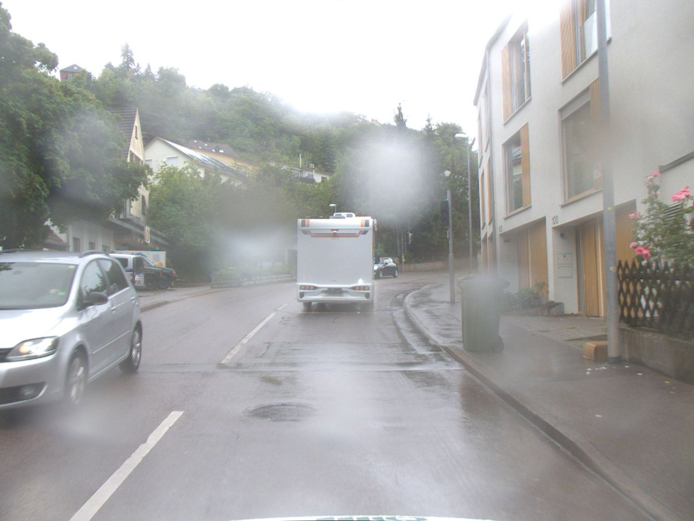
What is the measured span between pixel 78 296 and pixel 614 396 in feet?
18.1

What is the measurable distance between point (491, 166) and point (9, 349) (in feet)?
76.1

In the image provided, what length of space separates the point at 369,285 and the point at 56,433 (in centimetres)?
1373

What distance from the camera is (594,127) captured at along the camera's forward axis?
1570 centimetres

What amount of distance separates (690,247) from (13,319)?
24.7 ft

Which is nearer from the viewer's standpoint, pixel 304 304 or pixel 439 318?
pixel 439 318

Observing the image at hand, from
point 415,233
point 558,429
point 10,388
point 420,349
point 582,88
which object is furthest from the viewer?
point 415,233

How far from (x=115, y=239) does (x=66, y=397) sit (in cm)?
3846

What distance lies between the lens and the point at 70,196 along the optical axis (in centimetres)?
1776

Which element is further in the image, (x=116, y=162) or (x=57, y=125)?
(x=116, y=162)

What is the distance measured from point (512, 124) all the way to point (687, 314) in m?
15.4

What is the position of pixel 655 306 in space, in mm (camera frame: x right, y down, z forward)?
(3671, 519, 8404)

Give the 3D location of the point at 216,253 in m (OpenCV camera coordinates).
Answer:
(-11.01, -0.54, 58.76)

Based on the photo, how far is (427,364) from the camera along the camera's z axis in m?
10.1

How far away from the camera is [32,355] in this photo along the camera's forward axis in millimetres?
6754

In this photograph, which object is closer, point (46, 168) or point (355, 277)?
point (46, 168)

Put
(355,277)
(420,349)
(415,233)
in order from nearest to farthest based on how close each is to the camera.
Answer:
(420,349)
(355,277)
(415,233)

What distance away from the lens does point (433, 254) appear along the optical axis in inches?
2580

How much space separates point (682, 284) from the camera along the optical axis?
8.54 m

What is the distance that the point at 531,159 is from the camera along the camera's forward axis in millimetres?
20357

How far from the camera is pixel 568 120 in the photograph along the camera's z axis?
17982 mm

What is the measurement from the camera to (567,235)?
18.6m

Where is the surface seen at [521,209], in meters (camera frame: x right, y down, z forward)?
(5.29, -1.48, 21.36)
